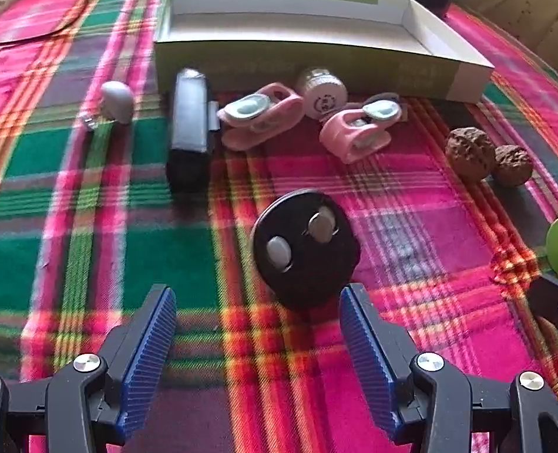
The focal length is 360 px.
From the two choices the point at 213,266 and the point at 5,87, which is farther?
the point at 5,87

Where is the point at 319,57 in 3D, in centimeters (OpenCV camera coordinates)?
(2.5, -9.8, 19.5)

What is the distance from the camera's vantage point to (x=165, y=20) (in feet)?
0.72

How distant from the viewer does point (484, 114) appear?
0.24 meters

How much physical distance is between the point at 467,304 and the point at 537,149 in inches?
6.87

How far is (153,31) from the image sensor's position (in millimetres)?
258

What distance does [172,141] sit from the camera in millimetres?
140

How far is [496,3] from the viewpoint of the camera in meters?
0.53

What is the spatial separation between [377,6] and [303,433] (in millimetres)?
360

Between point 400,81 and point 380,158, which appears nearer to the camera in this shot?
point 380,158

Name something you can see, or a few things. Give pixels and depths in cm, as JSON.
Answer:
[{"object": "round black disc", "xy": [305, 248], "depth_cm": 12.0}, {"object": "black rectangular block", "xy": [188, 129], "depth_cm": 14.6}]

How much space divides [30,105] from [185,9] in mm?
168

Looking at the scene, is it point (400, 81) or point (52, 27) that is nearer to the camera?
point (400, 81)

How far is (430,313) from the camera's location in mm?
134

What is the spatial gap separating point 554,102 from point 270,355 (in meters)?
0.40

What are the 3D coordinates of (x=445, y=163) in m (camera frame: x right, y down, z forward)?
(0.097, -0.035, 0.193)

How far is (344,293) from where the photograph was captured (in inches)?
4.59

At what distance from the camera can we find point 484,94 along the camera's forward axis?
0.860ft
